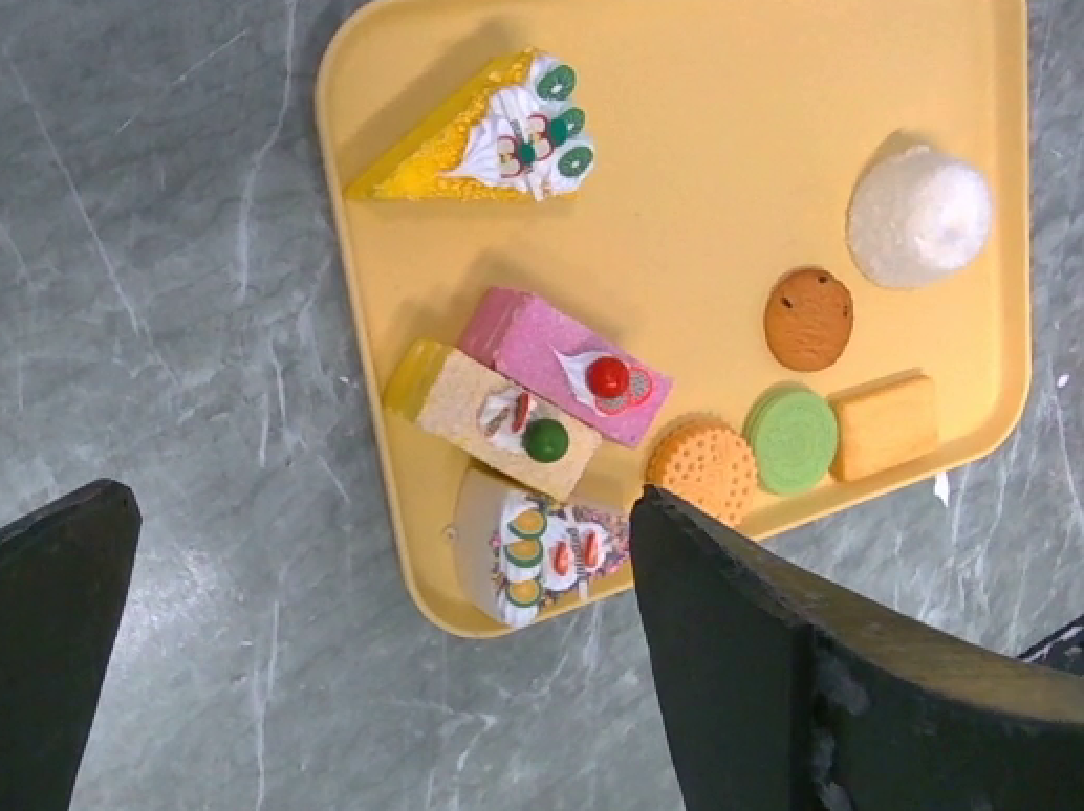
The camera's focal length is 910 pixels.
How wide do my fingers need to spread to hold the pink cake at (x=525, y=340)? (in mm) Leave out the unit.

27

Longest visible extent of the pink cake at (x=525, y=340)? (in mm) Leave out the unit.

71

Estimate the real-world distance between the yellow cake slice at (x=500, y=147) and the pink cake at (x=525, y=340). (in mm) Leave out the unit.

60

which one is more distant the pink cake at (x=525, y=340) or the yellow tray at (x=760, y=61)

yellow tray

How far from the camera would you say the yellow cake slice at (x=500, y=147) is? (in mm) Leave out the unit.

270

